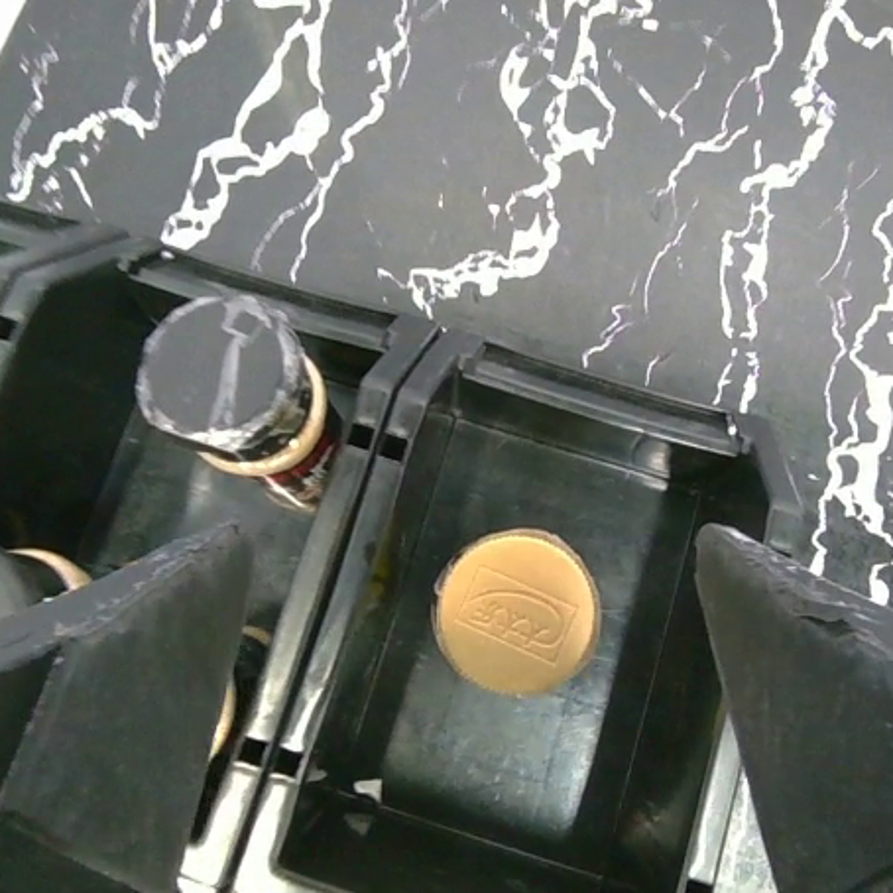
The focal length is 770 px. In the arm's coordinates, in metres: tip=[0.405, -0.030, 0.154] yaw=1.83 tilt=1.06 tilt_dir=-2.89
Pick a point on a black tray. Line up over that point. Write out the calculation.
Black tray: at (50, 459)
Where the gripper would land: (478, 545)
Error right in the picture ≈ -0.142 m
Error up in the picture ≈ 0.034 m
Picture right, in the arm's axes = (cos(yaw), sin(yaw)) = (cos(1.83), sin(1.83)) = (-0.256, 0.967)
Picture up, in the arm's axes = (-sin(yaw), cos(yaw)) = (-0.967, -0.256)
Move = error right · picture right + error up · picture up = -0.142 · (-0.256, 0.967) + 0.034 · (-0.967, -0.256) = (0.003, -0.146) m
New position = tip + move = (0.405, -0.030) + (0.003, -0.146) = (0.408, -0.176) m
Length of the move = √(0.003² + (-0.146)²) = 0.146 m
Lined up before moving (within 0.02 m)? 0.146 ≥ 0.02, so no
